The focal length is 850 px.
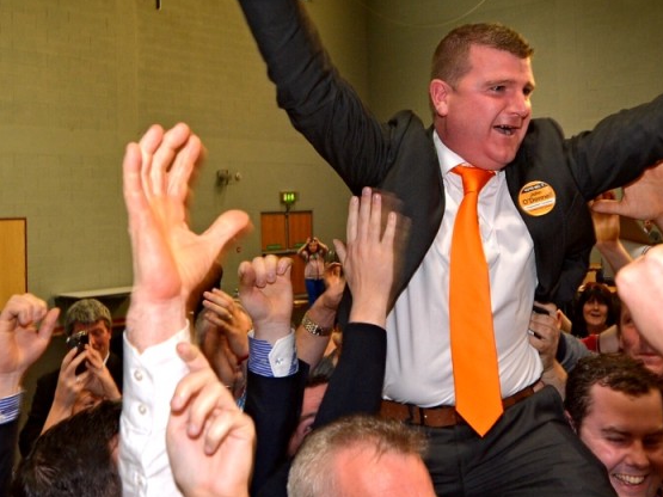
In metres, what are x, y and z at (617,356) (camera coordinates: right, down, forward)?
(0.98, 0.37, 2.83)

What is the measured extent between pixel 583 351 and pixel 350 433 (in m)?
2.53

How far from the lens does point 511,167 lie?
2.43 meters

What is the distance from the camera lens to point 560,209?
7.71ft

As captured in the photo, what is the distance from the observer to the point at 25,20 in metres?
12.5

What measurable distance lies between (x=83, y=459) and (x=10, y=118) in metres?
11.4

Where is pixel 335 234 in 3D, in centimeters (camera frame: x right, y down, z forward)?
(9, -28, 1694)

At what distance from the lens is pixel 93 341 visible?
18.0 feet

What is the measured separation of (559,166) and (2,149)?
11273 mm

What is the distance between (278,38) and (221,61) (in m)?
13.2

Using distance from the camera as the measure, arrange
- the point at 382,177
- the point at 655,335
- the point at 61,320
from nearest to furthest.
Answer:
the point at 655,335 → the point at 382,177 → the point at 61,320

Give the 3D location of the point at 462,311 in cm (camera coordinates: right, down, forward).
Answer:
(36, 17, 225)

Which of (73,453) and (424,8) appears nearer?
(73,453)

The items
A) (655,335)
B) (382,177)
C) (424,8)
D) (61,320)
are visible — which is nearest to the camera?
(655,335)

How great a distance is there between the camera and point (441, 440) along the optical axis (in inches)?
88.5

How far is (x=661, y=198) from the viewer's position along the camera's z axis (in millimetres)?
3146

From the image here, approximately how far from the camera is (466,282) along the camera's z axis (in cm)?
226

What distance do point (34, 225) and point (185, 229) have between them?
38.1 feet

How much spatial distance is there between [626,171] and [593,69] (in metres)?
12.9

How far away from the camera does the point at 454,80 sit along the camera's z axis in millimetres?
2433

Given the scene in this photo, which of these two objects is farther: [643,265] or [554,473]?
[554,473]

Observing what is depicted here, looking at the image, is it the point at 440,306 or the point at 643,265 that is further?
the point at 440,306

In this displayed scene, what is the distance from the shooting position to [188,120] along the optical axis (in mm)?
14484
